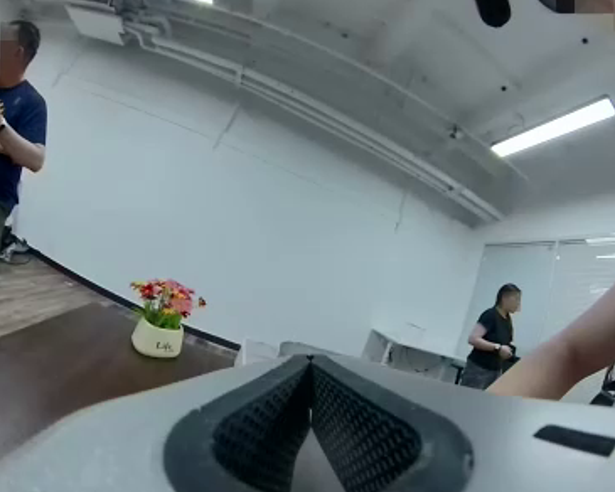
How far is it from pixel (196,115) over to pixel (502,253), in feet?
14.0 ft
Distance between the small flower pot near (165,319) and pixel (305,88) please
In feet, please.
10.1 ft
Can you estimate how far pixel (528,282) is from pixel (258,327), in feet?
10.4 ft
Work out how far the small flower pot near (165,319) is from the camera's viewpoint. In feet, please.
1.9 ft
Along the viewing direction, how far away is pixel (258,327), in feet?
9.1 ft
